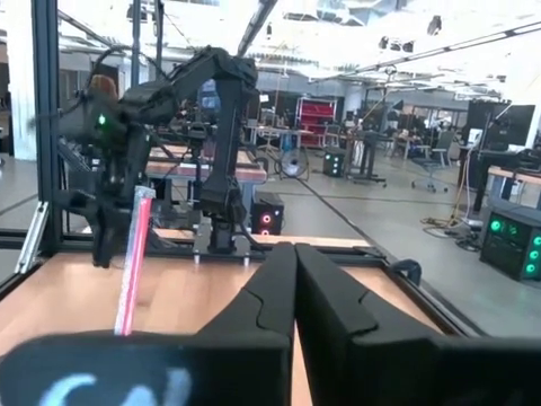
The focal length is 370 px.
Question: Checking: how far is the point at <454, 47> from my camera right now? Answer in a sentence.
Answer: The depth of the point at <454, 47> is 4.67 m.

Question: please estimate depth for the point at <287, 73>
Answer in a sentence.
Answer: The z-distance from the camera to the point at <287, 73> is 4.74 m.

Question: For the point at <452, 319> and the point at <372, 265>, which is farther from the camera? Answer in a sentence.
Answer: Of the point at <452, 319> and the point at <372, 265>, the one sitting further away is the point at <372, 265>.

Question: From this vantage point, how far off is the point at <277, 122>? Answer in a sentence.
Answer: The distance from the camera to the point at <277, 122> is 4.81 m.

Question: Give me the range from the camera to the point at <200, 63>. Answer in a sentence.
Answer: Seen from the camera, the point at <200, 63> lies at a depth of 0.63 m.

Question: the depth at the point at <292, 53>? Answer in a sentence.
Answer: The distance from the camera to the point at <292, 53> is 4.65 m.

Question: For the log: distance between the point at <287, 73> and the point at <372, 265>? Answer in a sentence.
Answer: The distance separating the point at <287, 73> and the point at <372, 265> is roughly 4.29 m.

